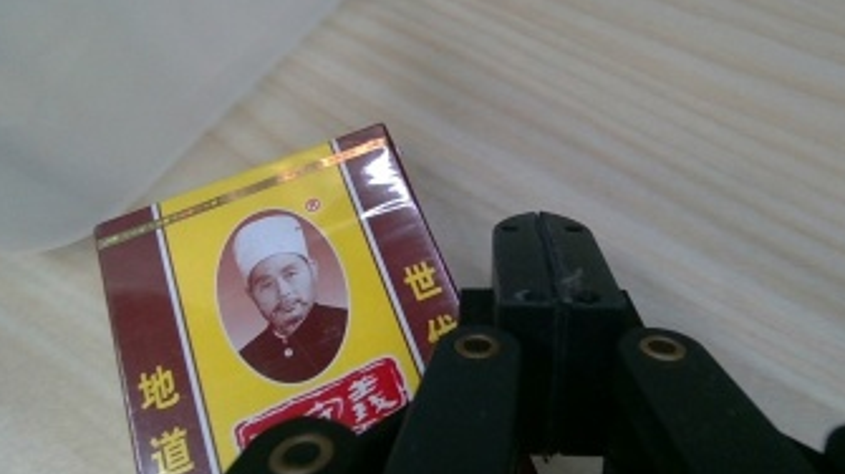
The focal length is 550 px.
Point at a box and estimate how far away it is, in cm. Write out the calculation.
Location: (278, 286)
Opposite edges: (121, 379), (441, 264)
Span in the image = √((441 − 121)² + (379 − 264)²) = 340 px
True span ≈ 6.7 cm
Distance from the camera = focal length × true span ÷ span in the image = 550 × 6.7 ÷ 340 = 10.8 cm
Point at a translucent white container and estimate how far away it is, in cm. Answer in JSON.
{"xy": [127, 16], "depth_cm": 15.4}
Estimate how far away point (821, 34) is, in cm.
15.8
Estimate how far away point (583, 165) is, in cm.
14.0
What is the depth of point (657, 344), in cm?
7.2
